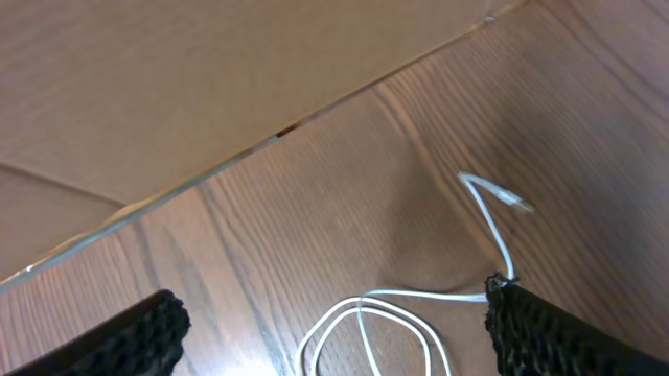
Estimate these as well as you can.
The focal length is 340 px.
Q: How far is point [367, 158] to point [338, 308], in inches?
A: 5 in
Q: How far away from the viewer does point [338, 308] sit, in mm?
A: 278 mm
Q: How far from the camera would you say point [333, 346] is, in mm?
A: 270 mm
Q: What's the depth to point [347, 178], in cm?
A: 31 cm
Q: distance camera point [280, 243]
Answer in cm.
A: 30 cm
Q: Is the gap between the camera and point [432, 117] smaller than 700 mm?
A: Yes
